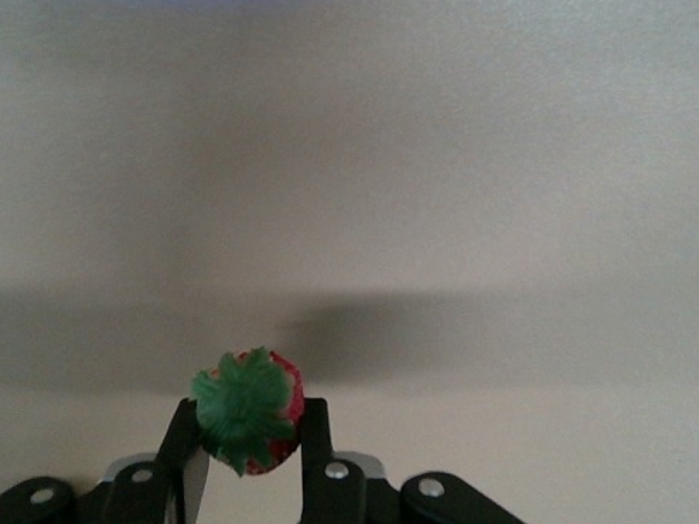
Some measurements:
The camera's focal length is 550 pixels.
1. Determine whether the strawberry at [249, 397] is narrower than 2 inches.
Yes
